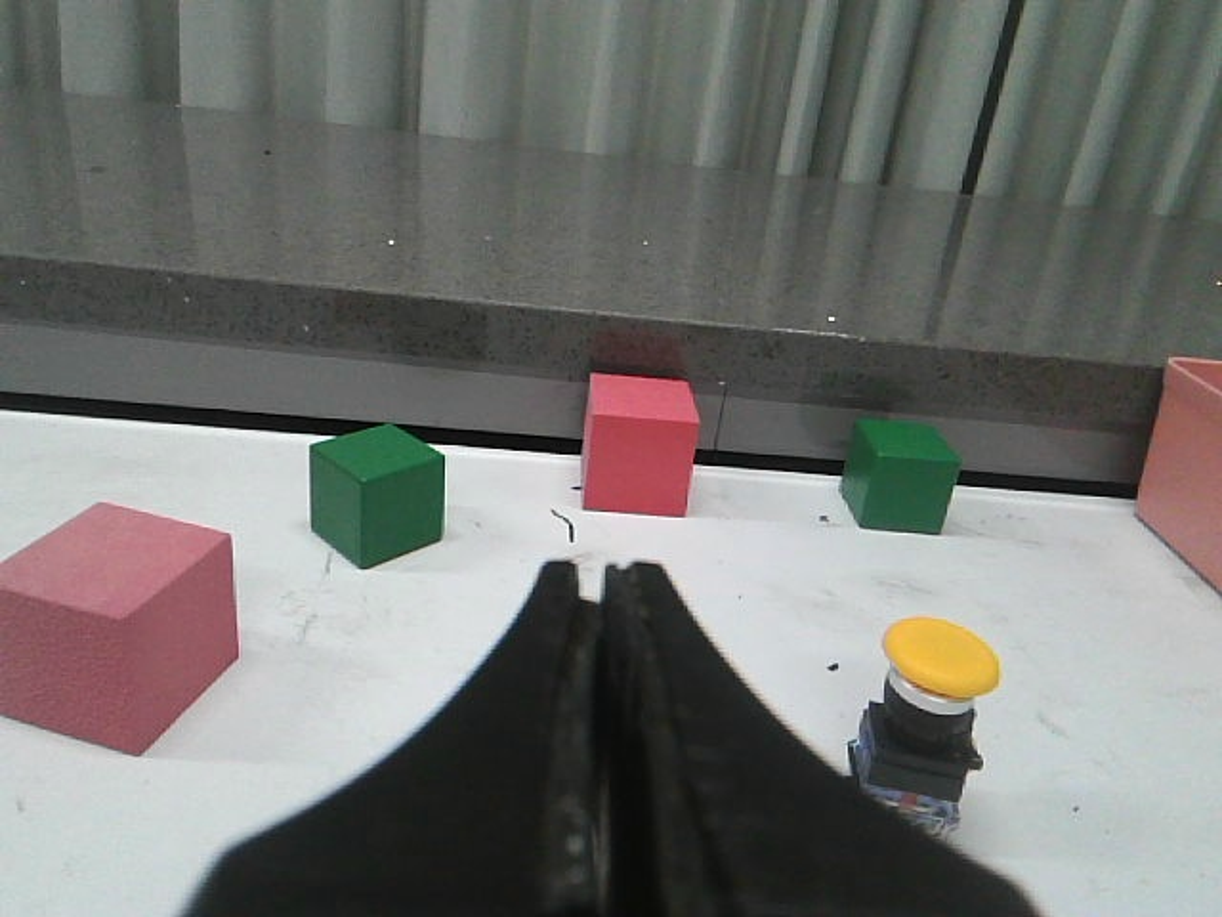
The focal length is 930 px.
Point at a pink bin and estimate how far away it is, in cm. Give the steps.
Location: (1180, 478)
Endpoints: (1179, 358), (1179, 553)
Span in pixels = 553 - 358 = 195 px
Real span ~ 11.4 cm
Distance = focal length * real span / span in pixels = 930 * 11.4 / 195 = 54.4 cm
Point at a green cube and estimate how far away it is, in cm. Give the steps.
Location: (375, 478)
Endpoints: (377, 426), (377, 562)
Span in pixels = 562 - 426 = 136 px
Real span ~ 6.9 cm
Distance = focal length * real span / span in pixels = 930 * 6.9 / 136 = 47.2 cm
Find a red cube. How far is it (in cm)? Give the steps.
Location: (642, 421)
Endpoints: (634, 513), (645, 379)
Span in pixels = sqrt((645 - 634)**2 + (513 - 379)**2) = 134 px
Real span ~ 7.8 cm
Distance = focal length * real span / span in pixels = 930 * 7.8 / 134 = 54.1 cm
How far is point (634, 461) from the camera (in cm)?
51.4
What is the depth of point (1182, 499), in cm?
54.4
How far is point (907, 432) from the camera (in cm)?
55.5
